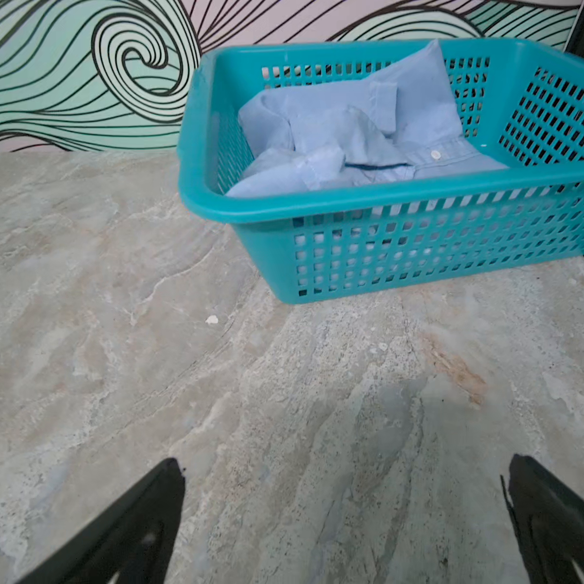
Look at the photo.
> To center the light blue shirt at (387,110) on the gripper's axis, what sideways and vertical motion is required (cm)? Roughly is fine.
Right by 5cm / up by 9cm
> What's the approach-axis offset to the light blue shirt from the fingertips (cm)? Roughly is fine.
32cm
